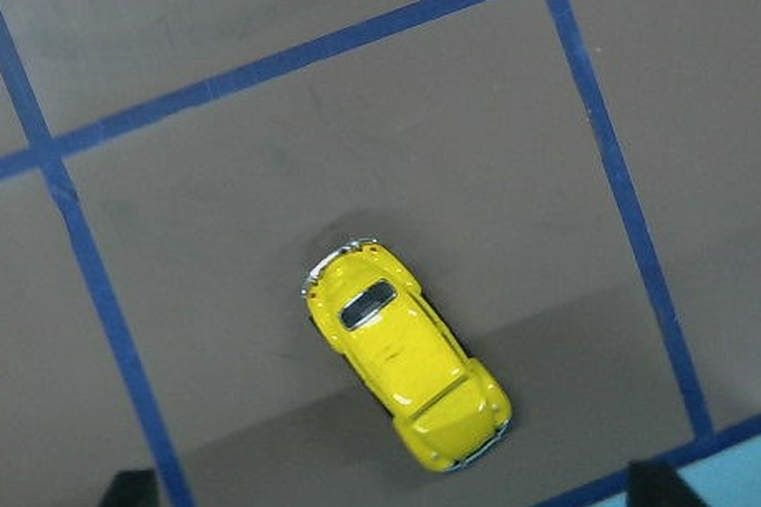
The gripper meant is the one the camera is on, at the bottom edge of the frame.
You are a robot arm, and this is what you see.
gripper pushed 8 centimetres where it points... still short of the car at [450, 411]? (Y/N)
Y
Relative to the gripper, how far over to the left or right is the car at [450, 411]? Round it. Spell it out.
Four centimetres right
